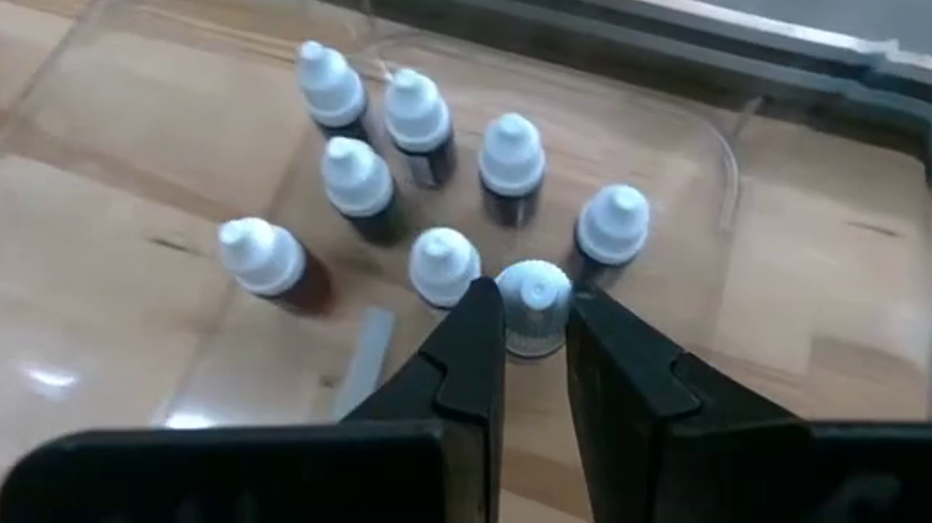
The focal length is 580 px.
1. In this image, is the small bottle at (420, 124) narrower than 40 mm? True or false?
True
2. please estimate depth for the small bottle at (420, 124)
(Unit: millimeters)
Approximately 157 mm
